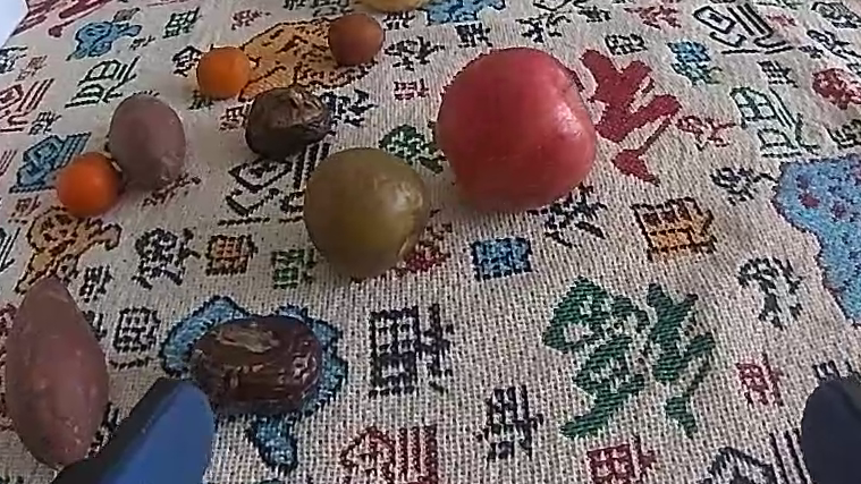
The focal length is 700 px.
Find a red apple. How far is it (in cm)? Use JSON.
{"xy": [514, 125], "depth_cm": 26.6}
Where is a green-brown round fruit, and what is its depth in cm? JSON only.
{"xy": [363, 202], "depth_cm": 25.0}
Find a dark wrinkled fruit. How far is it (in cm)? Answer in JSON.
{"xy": [262, 365], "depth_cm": 21.1}
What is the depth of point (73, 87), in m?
0.395
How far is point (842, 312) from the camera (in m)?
0.254
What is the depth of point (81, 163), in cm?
29.4
